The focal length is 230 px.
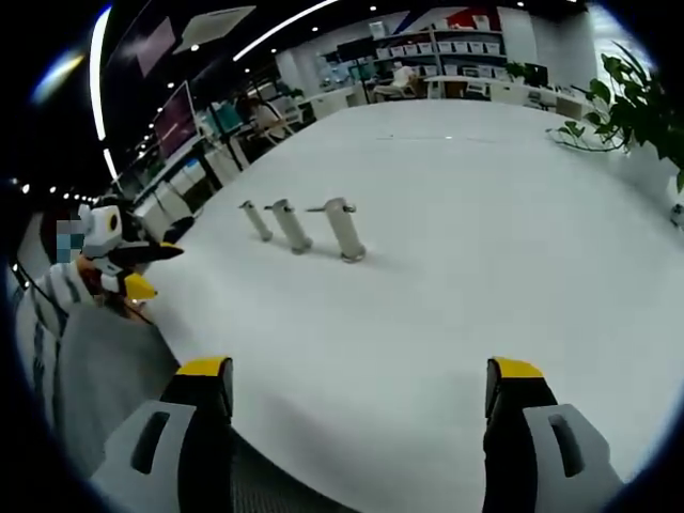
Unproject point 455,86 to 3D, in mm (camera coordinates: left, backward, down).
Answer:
(-1960, -3020, -3344)

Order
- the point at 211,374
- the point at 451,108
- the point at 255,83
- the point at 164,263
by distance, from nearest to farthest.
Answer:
the point at 211,374 → the point at 164,263 → the point at 451,108 → the point at 255,83

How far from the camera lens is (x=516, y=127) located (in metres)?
0.404

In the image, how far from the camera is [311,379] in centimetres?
15.7

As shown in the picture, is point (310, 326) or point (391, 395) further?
point (310, 326)

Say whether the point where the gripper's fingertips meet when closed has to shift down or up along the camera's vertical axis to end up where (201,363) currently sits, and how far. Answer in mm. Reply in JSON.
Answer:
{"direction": "up", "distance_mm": 23}

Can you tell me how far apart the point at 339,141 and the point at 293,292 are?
478mm

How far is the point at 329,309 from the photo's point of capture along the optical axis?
199 millimetres

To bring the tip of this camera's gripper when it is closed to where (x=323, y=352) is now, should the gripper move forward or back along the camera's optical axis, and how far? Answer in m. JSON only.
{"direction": "forward", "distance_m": 0.046}

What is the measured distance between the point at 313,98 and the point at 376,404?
375.4 cm

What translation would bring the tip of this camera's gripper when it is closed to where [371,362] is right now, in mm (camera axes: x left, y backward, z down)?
(-10, -30, 14)

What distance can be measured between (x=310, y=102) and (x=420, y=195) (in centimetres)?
357.4

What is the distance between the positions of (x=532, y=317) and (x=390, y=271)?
5.37 inches

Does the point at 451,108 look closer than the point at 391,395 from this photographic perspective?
No

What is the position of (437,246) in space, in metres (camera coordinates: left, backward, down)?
(-0.084, -0.214, -0.015)

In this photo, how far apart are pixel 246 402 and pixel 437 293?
0.625 feet

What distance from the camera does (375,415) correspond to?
12.8 cm

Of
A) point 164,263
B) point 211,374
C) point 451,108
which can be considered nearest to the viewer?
point 211,374

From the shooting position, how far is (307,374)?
0.161 metres

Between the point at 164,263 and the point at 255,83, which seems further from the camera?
the point at 255,83

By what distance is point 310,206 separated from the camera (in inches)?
13.19

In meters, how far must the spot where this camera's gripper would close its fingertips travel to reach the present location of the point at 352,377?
0.036

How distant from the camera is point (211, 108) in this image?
4.263 feet

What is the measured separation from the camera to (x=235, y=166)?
70.80 inches

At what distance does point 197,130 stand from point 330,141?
46.7 cm

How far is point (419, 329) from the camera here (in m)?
0.163

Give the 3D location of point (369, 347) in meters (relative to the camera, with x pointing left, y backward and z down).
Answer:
(-0.012, -0.165, 0.066)
